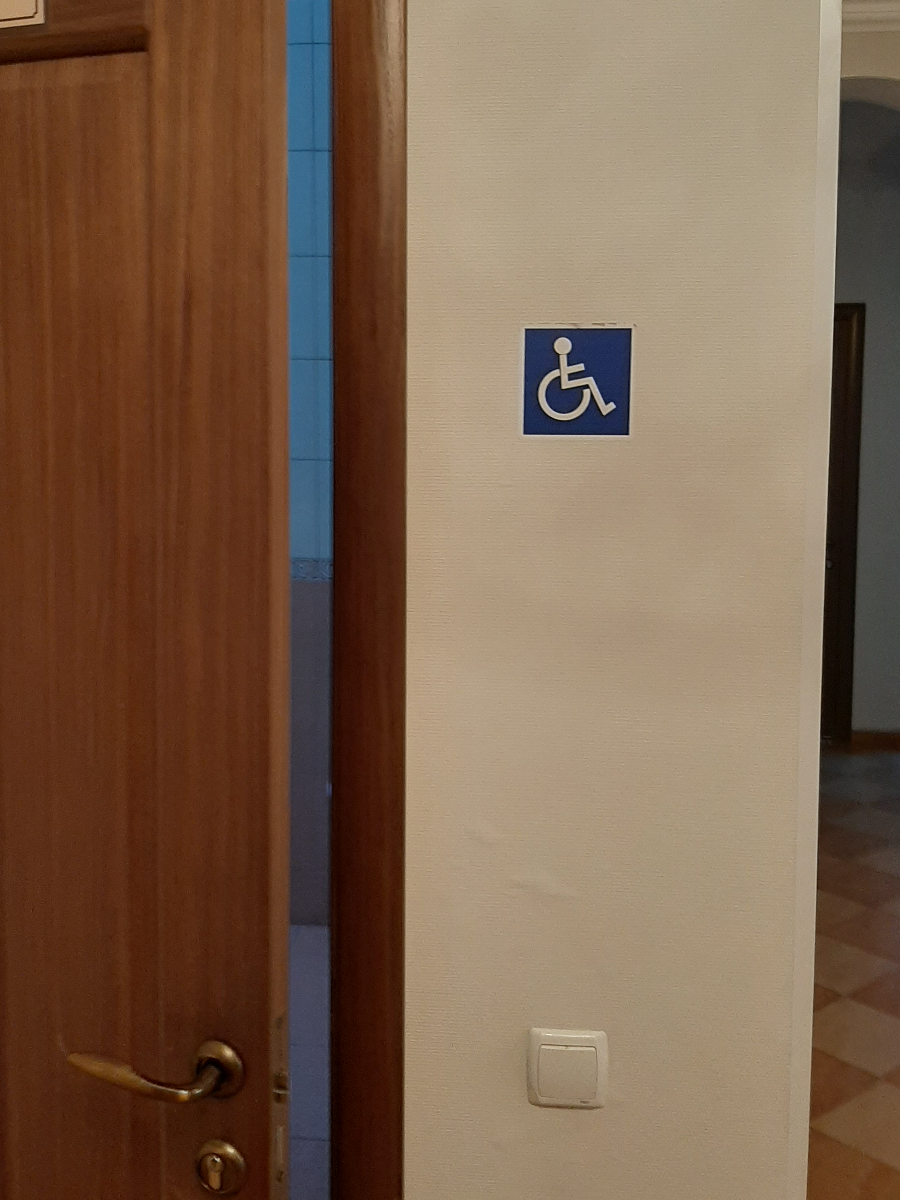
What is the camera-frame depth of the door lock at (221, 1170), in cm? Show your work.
Edges: (221, 1140), (221, 1194)
Physical span parallel to the image plane ≈ 4.8 cm
Span in pixels = 1194 − 1140 = 54 px
Focal length ≈ 1210 px
Depth = focal length × physical span ÷ span in pixels = 1210 × 4.8 ÷ 54 = 107.6 cm
